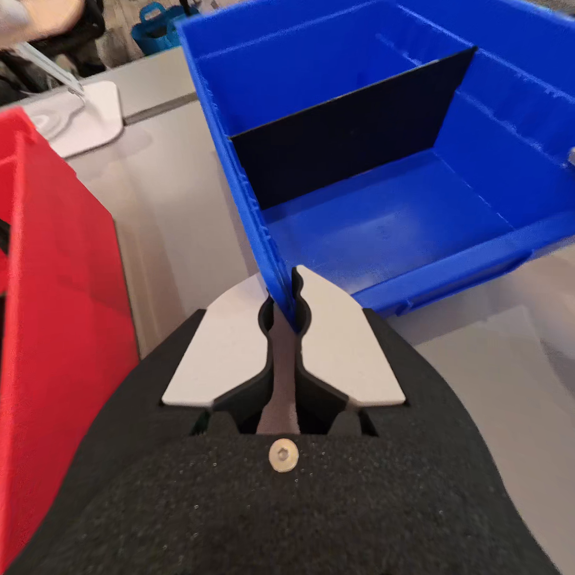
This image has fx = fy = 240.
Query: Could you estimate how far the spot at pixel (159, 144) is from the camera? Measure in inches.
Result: 12.3
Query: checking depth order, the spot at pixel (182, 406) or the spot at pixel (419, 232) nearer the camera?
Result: spot at pixel (182, 406)
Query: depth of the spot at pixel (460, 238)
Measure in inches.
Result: 7.8
